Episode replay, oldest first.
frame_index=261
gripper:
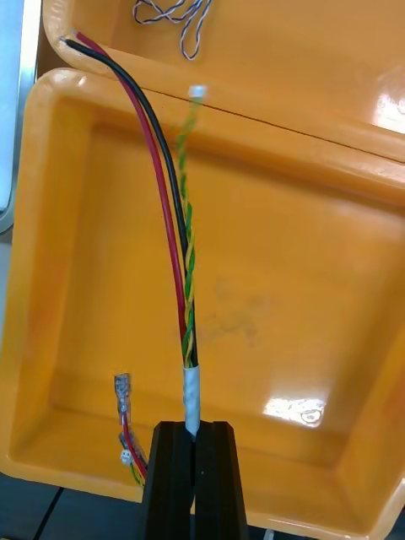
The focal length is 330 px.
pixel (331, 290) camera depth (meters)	0.29
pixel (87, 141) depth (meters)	0.25
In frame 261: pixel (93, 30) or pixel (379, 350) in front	pixel (93, 30)
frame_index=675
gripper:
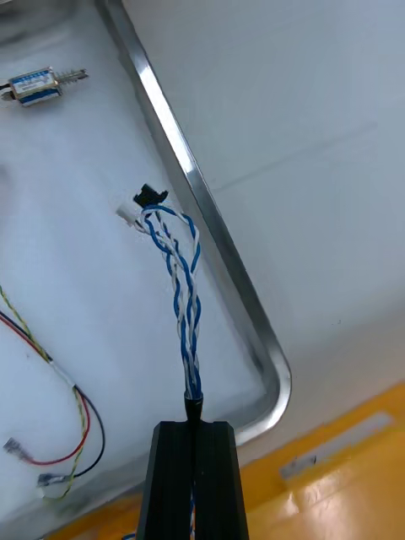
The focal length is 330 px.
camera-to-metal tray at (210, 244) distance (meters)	0.25
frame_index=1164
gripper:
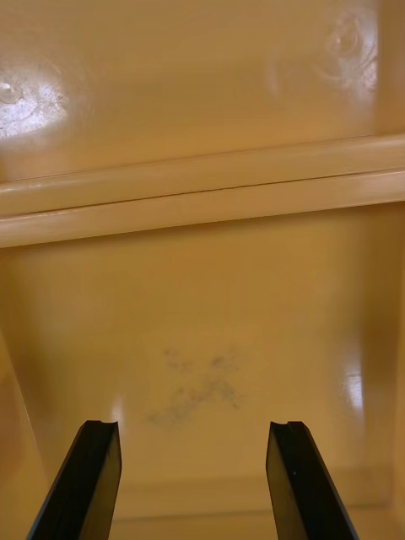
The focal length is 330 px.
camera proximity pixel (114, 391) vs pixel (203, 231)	pixel (203, 231)
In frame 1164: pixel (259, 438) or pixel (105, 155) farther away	pixel (259, 438)
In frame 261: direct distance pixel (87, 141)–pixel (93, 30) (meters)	0.07
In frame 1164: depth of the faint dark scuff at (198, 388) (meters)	0.26
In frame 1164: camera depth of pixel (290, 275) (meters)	0.23
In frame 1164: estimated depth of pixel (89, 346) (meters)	0.25
